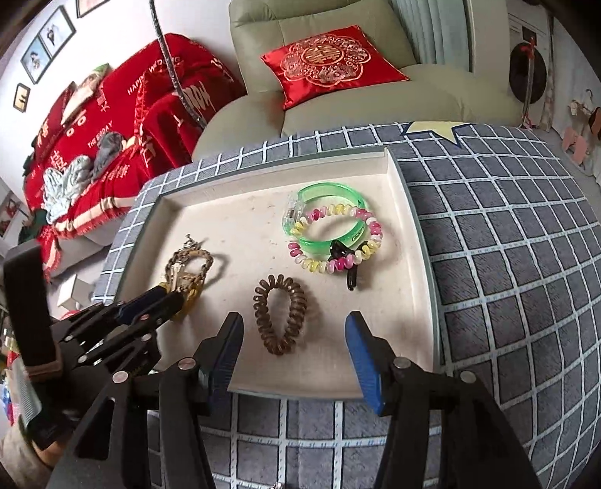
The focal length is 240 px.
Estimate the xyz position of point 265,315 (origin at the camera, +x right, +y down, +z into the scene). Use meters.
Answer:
(-0.026, 0.052, 0.168)

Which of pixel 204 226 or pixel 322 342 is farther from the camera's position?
pixel 204 226

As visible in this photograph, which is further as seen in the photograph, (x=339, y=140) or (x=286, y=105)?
(x=286, y=105)

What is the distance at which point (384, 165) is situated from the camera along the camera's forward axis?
226 mm

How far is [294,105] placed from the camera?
65.1 cm

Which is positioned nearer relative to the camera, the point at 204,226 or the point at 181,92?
the point at 204,226

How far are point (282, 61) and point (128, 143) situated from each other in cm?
104.1

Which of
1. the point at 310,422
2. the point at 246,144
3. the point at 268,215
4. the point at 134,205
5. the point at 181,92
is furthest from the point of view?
the point at 181,92

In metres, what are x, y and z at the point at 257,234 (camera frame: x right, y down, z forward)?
(-0.042, -0.010, 0.229)

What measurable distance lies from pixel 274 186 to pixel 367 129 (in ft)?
0.528

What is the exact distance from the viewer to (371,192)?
22.5 cm

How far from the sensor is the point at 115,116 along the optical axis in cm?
99.8

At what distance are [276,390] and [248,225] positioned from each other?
0.525 ft

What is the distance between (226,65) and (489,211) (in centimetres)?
153.4

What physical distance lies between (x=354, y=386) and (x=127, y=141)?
64.60 inches

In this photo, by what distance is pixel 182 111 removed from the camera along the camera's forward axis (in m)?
0.649

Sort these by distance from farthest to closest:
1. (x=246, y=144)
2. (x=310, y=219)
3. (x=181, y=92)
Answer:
1. (x=181, y=92)
2. (x=246, y=144)
3. (x=310, y=219)

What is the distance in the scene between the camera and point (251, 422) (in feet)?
0.444

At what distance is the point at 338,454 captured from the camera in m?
0.110

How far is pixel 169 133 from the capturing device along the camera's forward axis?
2.165ft

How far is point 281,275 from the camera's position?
182mm

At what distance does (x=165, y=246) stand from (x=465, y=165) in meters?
0.377

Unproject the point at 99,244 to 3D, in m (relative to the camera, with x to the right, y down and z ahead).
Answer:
(-1.247, -0.020, 1.087)
